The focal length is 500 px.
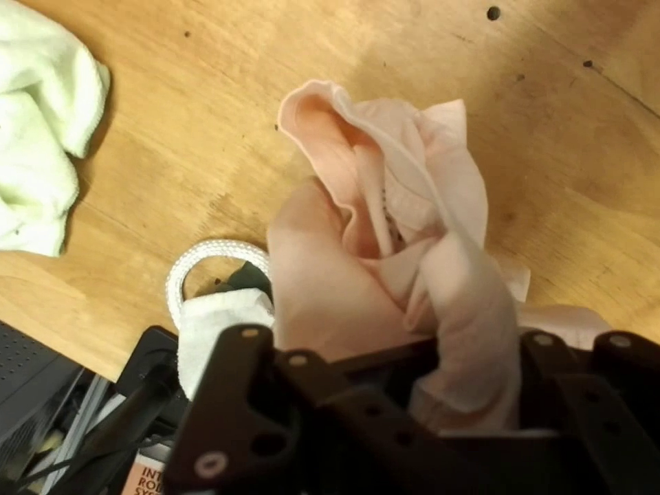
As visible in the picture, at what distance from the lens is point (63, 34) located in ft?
1.228

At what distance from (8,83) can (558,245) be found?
1.367ft

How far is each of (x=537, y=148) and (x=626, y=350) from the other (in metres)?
0.293

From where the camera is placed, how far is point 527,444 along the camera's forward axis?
0.281ft

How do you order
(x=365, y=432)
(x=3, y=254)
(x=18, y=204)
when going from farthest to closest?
1. (x=3, y=254)
2. (x=18, y=204)
3. (x=365, y=432)

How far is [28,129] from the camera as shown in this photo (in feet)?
1.215

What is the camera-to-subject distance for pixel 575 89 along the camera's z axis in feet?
1.186

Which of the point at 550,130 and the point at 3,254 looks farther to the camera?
the point at 3,254

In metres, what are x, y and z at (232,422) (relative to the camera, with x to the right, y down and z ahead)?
(-0.017, 0.031, 0.091)

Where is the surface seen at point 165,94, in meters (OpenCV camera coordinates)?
(-0.128, -0.120, 0.404)

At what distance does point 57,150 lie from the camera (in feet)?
1.272

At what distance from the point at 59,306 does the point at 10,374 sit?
31.96 inches

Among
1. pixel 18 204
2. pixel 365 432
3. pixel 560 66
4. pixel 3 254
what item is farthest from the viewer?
pixel 3 254

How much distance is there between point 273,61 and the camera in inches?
15.18

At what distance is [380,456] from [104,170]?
0.414m

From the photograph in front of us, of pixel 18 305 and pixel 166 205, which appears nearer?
pixel 166 205

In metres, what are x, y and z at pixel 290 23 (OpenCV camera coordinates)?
(-0.029, -0.166, 0.376)

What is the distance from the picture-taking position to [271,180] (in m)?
0.413

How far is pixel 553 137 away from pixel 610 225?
86mm

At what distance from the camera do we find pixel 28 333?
1.597 feet

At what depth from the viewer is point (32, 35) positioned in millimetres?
363

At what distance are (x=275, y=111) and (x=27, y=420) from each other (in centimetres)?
101.5

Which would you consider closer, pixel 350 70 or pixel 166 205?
pixel 350 70
